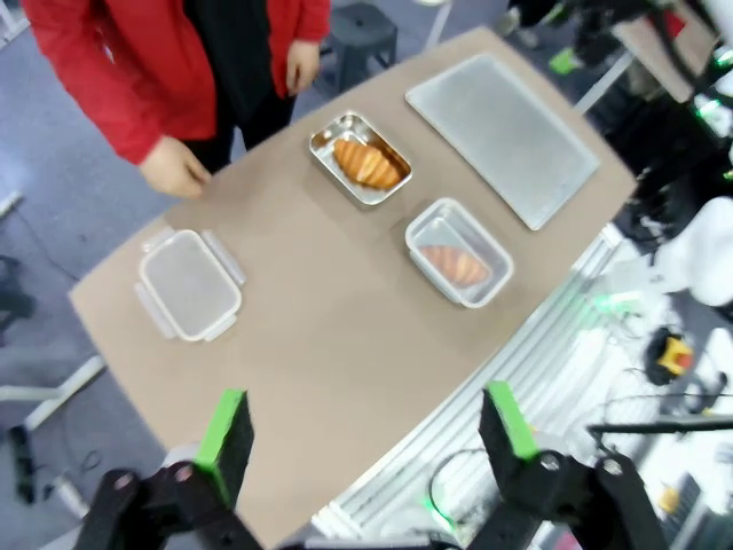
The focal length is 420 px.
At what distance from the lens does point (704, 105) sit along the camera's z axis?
52.87 inches

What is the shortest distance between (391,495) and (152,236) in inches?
27.25

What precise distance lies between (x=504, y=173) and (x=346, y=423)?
601 mm

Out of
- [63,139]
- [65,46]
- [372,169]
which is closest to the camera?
[65,46]

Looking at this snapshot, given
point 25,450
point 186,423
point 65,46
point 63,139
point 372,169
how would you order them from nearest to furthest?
1. point 65,46
2. point 186,423
3. point 372,169
4. point 25,450
5. point 63,139

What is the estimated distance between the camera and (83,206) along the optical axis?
1556 millimetres

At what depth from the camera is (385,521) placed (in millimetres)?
754

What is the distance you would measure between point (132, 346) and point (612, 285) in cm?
108.9

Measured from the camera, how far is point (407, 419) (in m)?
0.69

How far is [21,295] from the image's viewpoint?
1335 millimetres

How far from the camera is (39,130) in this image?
5.248 ft

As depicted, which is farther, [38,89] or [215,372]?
[38,89]

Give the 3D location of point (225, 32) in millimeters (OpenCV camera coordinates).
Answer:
(-222, -391, 547)

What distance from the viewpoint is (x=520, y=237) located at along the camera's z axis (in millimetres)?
809

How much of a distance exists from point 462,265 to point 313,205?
29.4 cm

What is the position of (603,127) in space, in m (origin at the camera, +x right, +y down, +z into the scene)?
(1.420, -0.920, 2.094)

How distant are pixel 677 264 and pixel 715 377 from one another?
0.51 meters

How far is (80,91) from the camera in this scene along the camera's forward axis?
44.8 centimetres

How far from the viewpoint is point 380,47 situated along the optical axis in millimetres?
1541

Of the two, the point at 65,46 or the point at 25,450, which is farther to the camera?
the point at 25,450

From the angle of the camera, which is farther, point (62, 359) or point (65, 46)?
point (62, 359)

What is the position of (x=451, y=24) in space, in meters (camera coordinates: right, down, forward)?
(0.513, -1.537, 2.129)

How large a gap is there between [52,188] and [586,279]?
219.4 cm
